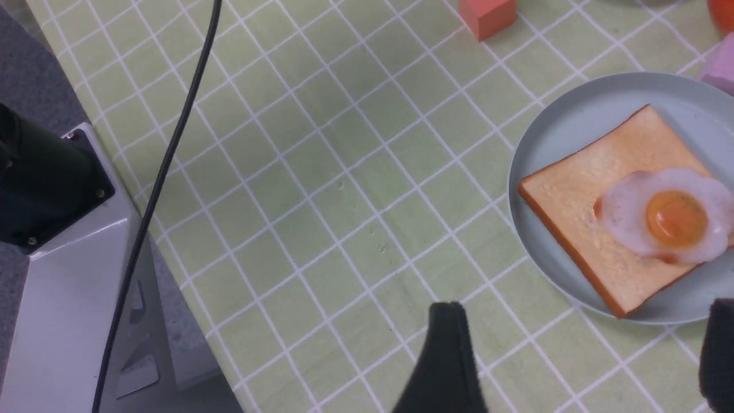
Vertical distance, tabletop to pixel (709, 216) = 3.3 cm.
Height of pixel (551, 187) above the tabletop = 2.7 cm.
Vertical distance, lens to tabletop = 39.7 cm.
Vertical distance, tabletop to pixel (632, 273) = 3.3 cm.
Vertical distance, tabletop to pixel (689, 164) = 2.4 cm.
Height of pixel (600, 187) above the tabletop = 3.0 cm.
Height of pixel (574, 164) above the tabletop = 2.5 cm.
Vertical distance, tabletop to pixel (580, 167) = 2.5 cm.
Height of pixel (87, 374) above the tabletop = 1.6 cm.
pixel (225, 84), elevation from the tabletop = 0.0 cm.
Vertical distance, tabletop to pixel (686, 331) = 0.0 cm.
